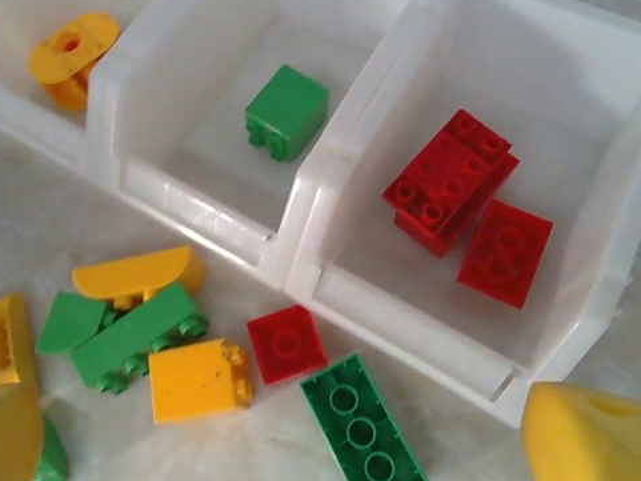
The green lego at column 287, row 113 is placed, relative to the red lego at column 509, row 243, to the left in this shot.
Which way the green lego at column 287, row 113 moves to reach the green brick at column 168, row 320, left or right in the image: left.
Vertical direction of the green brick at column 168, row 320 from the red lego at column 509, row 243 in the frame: down
